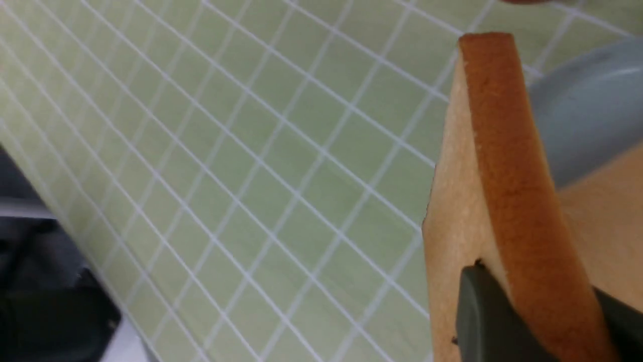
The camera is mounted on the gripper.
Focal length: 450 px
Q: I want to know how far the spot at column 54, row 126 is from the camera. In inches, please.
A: 24.4 inches
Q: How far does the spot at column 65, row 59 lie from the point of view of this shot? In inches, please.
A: 24.5 inches
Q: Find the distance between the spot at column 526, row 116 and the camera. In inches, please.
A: 5.2 inches
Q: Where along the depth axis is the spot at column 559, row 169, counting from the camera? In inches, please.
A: 10.5 inches
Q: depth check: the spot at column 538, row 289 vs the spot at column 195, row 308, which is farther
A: The spot at column 195, row 308
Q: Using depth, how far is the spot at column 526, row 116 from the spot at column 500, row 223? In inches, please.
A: 1.6 inches
